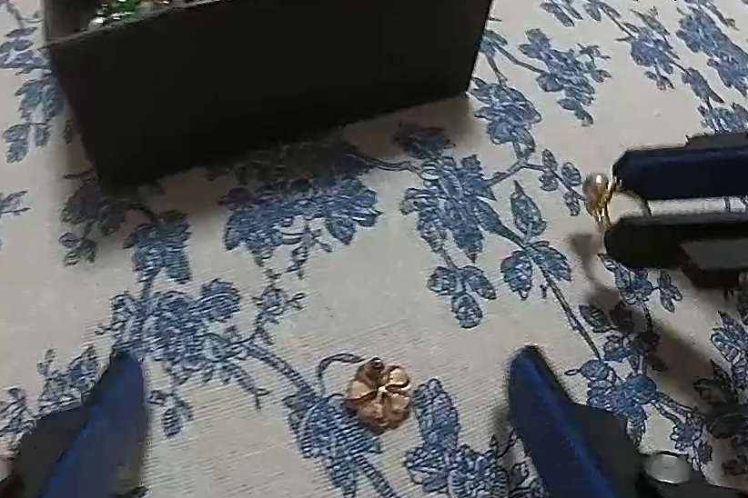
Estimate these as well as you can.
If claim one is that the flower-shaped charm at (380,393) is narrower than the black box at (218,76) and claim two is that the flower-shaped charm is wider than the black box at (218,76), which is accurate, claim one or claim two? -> Claim one
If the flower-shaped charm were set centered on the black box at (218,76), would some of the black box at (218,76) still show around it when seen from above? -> Yes
